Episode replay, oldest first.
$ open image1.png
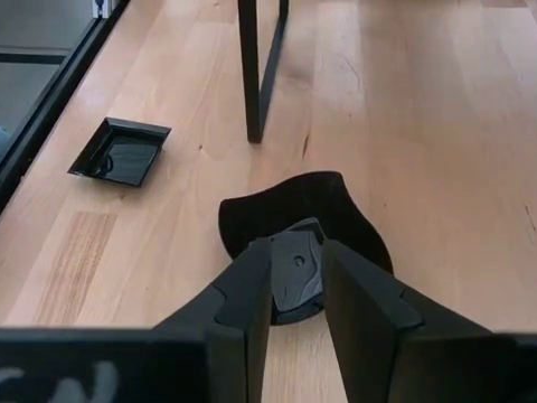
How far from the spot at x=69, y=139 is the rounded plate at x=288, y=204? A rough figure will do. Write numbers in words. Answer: Twenty-one centimetres
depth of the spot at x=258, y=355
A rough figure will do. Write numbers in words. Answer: Seven centimetres
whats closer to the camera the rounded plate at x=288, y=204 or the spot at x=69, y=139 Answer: The rounded plate at x=288, y=204
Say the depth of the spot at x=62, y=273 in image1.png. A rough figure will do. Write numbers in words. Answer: Twenty-four centimetres
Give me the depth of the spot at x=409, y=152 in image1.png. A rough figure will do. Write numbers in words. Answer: Thirty centimetres
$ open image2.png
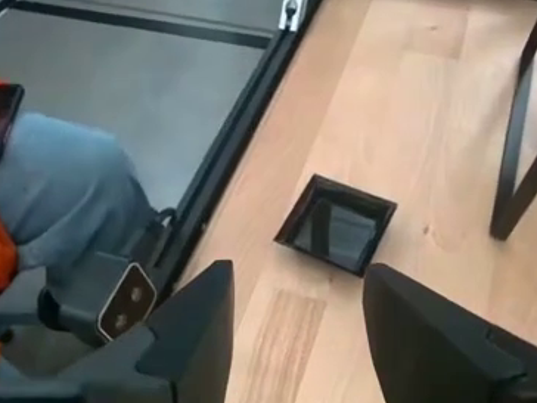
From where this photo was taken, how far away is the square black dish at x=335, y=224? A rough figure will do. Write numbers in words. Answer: Thirty-two centimetres
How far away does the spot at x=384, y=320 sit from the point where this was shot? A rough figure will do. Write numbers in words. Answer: Nine centimetres
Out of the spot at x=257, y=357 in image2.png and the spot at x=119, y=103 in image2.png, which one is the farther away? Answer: The spot at x=119, y=103 in image2.png
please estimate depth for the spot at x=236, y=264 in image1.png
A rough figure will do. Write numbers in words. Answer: Nine centimetres
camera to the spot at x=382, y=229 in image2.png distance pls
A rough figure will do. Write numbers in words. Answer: Thirty-one centimetres
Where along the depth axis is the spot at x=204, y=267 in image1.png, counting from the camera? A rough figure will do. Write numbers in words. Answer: Twenty-four centimetres
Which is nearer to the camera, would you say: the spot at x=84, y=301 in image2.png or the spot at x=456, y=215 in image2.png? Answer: The spot at x=84, y=301 in image2.png
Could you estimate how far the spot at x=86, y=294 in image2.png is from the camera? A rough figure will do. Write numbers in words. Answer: Twenty-five centimetres
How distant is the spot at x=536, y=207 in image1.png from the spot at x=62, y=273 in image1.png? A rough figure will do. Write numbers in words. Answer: Thirty-four centimetres
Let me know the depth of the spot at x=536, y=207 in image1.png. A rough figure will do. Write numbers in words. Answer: Twenty-seven centimetres
